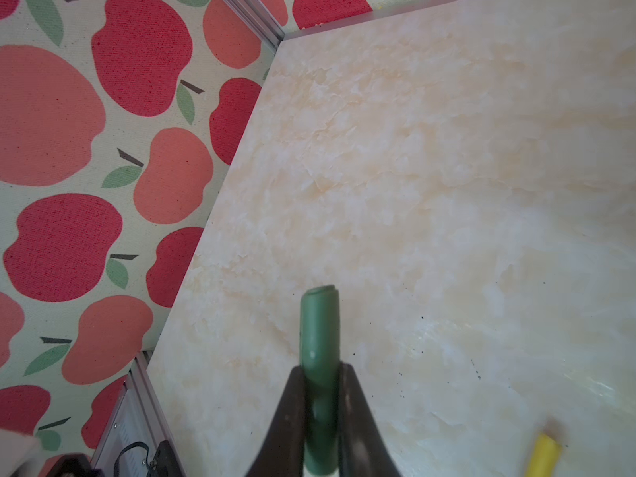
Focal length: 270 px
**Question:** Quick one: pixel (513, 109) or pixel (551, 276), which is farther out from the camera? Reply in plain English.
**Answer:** That would be pixel (513, 109).

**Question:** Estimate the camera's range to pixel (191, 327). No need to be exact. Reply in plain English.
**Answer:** I'd estimate 503 mm.

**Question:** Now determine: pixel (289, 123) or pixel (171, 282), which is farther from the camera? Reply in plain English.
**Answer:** The farther one is pixel (171, 282).

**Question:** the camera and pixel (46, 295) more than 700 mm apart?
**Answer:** No

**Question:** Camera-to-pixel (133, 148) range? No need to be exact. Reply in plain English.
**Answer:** Pixel (133, 148) sits about 485 mm away.

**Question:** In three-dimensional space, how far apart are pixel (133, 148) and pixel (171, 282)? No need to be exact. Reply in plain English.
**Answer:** Straight line: 279 mm.

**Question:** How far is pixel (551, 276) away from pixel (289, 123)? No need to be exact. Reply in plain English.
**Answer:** I get 409 mm.

